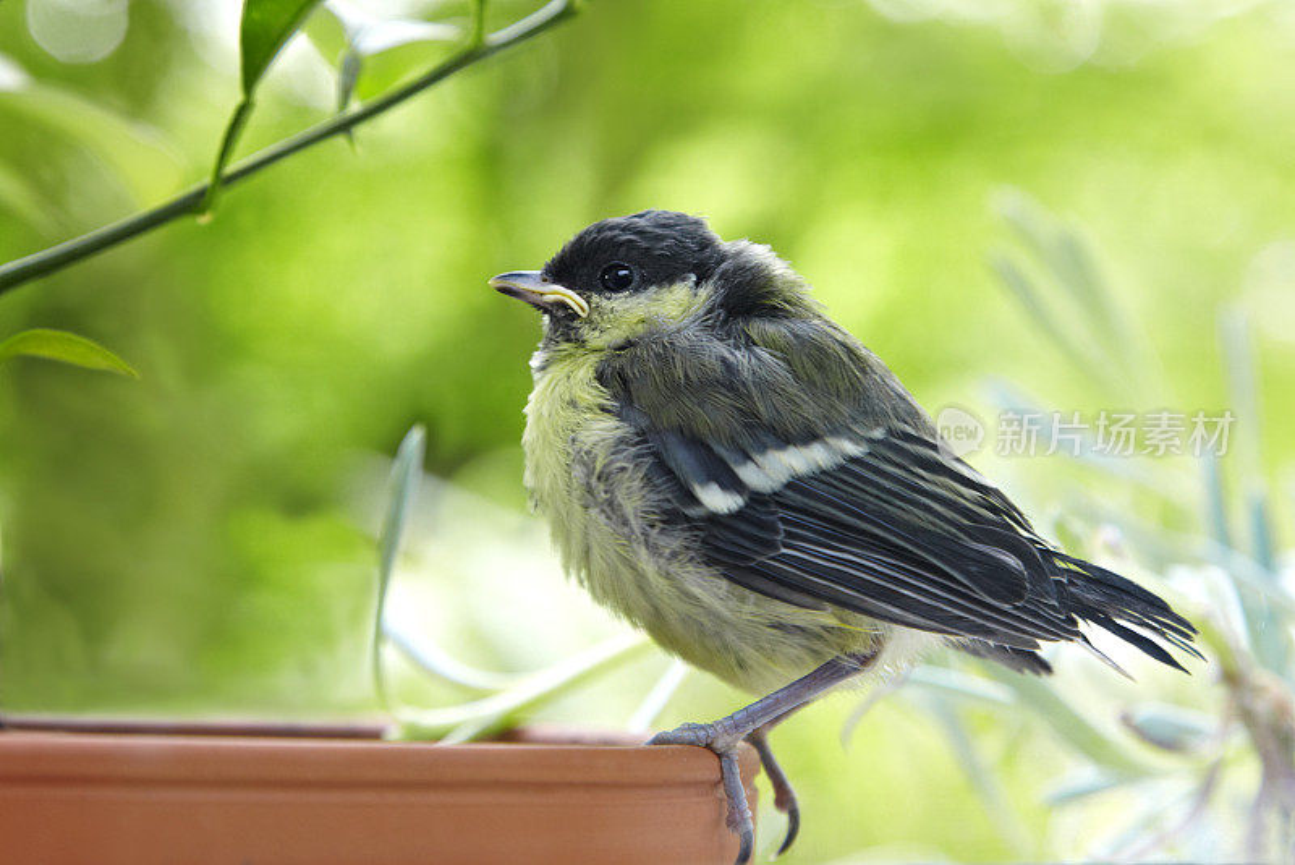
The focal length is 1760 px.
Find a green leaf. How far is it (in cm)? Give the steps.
Pixel: (395, 532)
Opposite edges: (382, 700), (418, 425)
Size in pixels = √((418 − 382)² + (700 − 425)²) = 277 px
Real size ≈ 3.4 cm
Distance from the camera = focal length × real size / size in pixels = 1760 × 3.4 / 277 = 21.6 cm
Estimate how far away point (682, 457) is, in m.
0.215
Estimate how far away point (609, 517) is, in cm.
21.5
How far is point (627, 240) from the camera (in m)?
0.244
